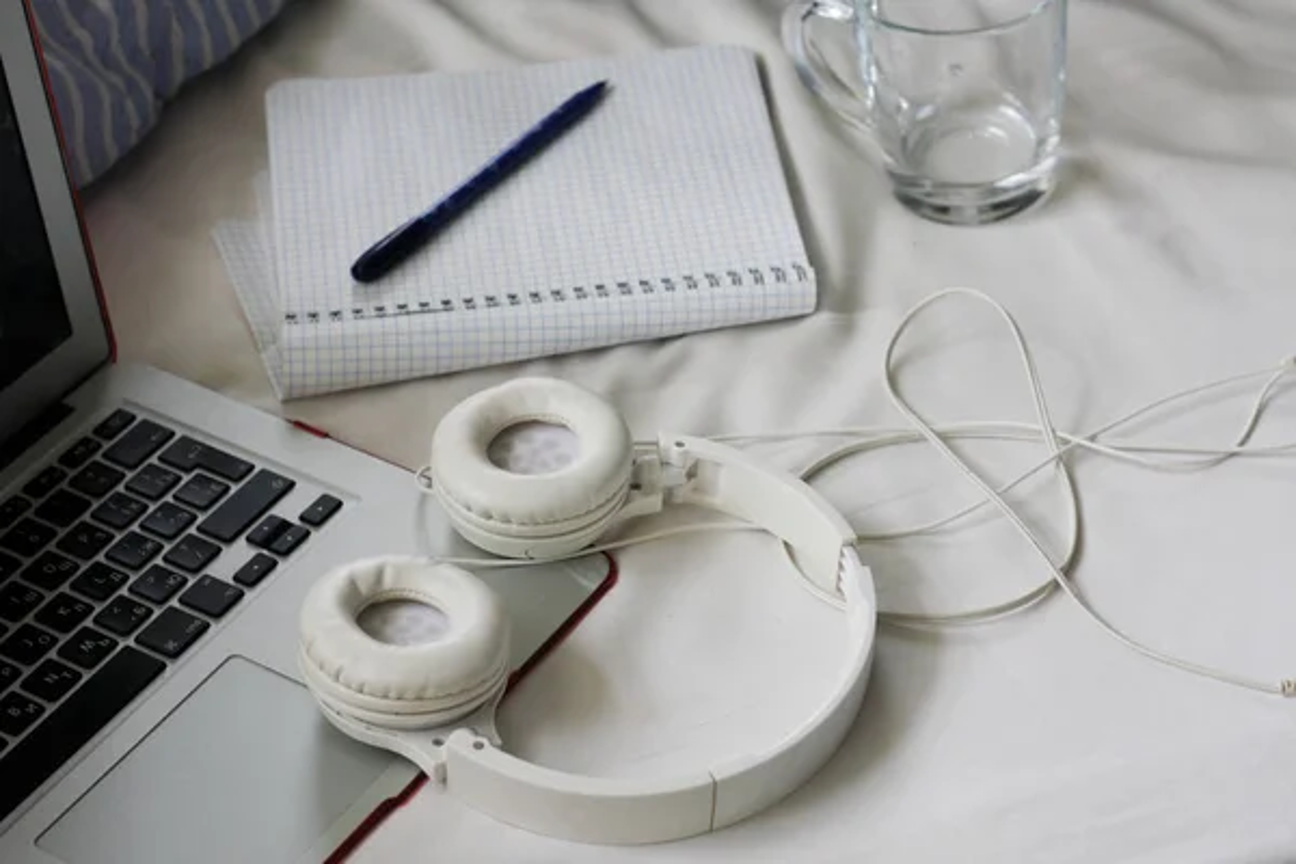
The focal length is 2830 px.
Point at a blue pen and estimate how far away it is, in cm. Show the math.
Position in the image: (471, 189)
Opposite edges: (357, 279), (605, 85)
Apparent size = sqrt((605 - 357)^2 + (279 - 85)^2) = 315 px
Actual size: about 11.4 cm
Distance = focal length * actual size / apparent size = 2830 * 11.4 / 315 = 102.4 cm
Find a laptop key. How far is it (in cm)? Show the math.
Position in the image: (245, 506)
Opposite edges: (206, 534), (286, 478)
Apparent size = sqrt((286 - 206)^2 + (534 - 478)^2) = 98 px
Actual size: about 3.2 cm
Distance = focal length * actual size / apparent size = 2830 * 3.2 / 98 = 92.4 cm
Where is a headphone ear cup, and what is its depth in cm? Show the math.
Position in the image: (394, 666)
Opposite edges: (301, 638), (508, 651)
Apparent size = sqrt((508 - 301)^2 + (651 - 638)^2) = 207 px
Actual size: about 6.1 cm
Distance = focal length * actual size / apparent size = 2830 * 6.1 / 207 = 83.4 cm
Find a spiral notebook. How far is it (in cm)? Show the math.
Position in the image: (536, 236)
Opposite edges: (221, 253), (783, 184)
Apparent size = sqrt((783 - 221)^2 + (253 - 184)^2) = 566 px
Actual size: about 20.6 cm
Distance = focal length * actual size / apparent size = 2830 * 20.6 / 566 = 103.0 cm
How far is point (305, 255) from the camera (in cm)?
101.3
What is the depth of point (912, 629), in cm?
88.4
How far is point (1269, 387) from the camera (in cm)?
95.7
